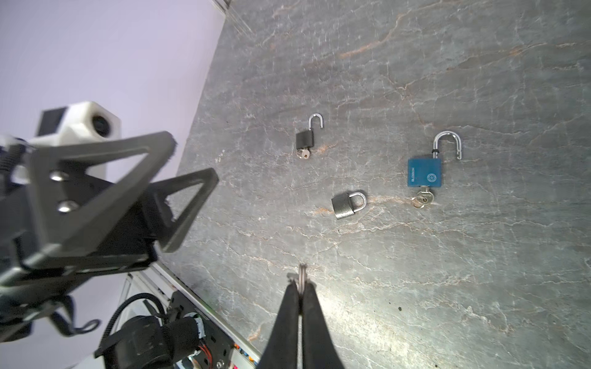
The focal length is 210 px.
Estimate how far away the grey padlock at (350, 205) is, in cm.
29.6
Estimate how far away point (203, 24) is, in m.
0.604
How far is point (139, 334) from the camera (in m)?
0.318
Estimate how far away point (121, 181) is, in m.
0.127
